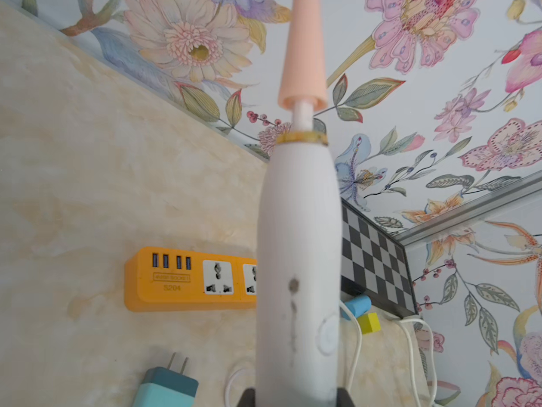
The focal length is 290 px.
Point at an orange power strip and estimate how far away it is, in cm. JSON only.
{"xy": [173, 279], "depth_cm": 26.2}
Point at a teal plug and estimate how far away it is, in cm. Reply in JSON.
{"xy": [164, 400], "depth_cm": 22.6}
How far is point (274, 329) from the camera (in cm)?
6.7
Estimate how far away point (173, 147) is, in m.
0.348
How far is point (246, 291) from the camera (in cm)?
31.8
